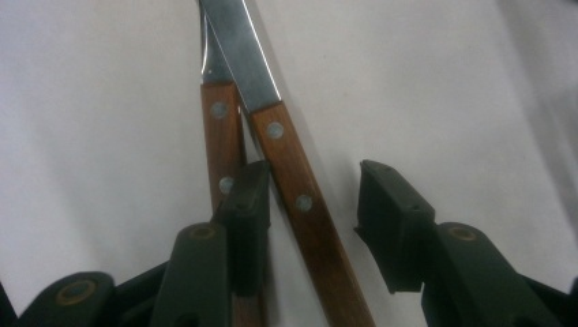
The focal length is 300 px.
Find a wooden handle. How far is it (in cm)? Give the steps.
Pixel: (323, 255)
Endpoints: (293, 227), (328, 212)
Span in pixels = √((328 − 293)² + (227 − 212)²) = 38 px
Real span ≈ 1.4 cm
Depth = focal length × real span ÷ span in pixels = 300 × 1.4 ÷ 38 = 11.1 cm
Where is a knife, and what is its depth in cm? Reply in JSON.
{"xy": [344, 304], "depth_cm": 10.9}
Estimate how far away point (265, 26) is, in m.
0.114
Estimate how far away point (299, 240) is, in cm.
11.0
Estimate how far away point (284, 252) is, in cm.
11.7
